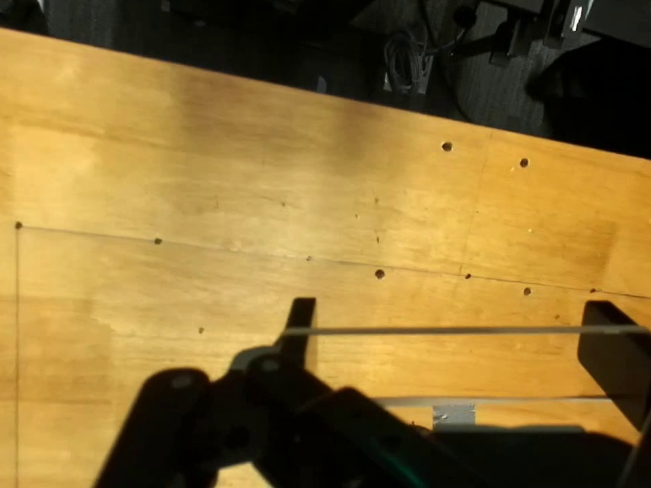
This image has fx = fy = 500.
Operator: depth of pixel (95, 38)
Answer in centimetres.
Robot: Around 119.2cm.
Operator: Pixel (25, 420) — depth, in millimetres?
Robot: Around 444mm.
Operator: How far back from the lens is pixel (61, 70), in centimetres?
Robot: Around 38.1cm.
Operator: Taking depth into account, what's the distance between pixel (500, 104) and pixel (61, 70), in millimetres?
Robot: Around 1185mm.
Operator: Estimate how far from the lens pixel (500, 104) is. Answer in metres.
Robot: Around 1.326m.
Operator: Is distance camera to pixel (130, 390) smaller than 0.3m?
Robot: No.
